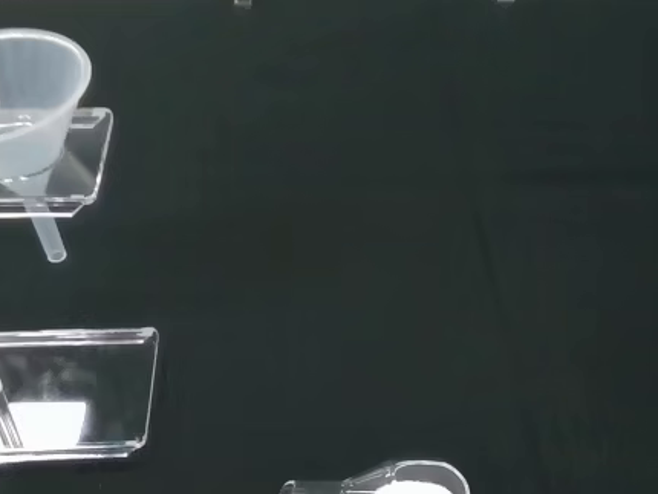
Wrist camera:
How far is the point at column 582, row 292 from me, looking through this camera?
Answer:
The point at column 582, row 292 sits about 661mm away.
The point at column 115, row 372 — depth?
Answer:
The point at column 115, row 372 sits about 603mm away.
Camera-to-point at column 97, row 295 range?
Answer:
Close to 656mm.
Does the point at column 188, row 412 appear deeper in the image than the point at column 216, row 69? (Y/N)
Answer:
N
